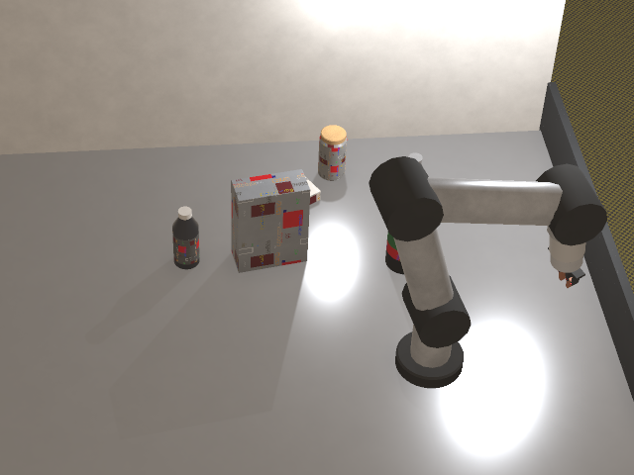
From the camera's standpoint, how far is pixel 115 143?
3.620 m

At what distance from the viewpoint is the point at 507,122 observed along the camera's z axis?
12.182 ft

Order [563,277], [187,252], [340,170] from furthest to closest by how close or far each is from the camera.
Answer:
[340,170]
[187,252]
[563,277]

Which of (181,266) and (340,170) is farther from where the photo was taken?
(340,170)

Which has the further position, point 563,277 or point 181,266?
point 181,266

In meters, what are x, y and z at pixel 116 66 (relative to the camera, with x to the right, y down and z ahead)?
(-0.474, -0.404, 3.457)

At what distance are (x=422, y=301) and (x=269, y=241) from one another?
0.469 meters

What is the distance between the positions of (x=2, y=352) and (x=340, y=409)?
0.724 m

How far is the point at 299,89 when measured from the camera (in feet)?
11.698

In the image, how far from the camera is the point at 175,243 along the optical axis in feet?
10.623

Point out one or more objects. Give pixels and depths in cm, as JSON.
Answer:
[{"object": "jar", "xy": [332, 152], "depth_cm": 344.4}, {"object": "box", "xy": [269, 220], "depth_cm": 319.0}]

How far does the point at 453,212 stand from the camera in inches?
107.74

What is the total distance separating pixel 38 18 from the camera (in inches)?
131.41

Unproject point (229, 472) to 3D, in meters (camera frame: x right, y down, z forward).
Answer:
(-0.173, 0.464, 2.881)

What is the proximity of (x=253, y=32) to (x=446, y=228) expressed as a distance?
0.645 m

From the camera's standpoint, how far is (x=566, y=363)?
311.8 centimetres

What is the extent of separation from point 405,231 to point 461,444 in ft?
1.663

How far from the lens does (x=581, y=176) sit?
284.7 cm
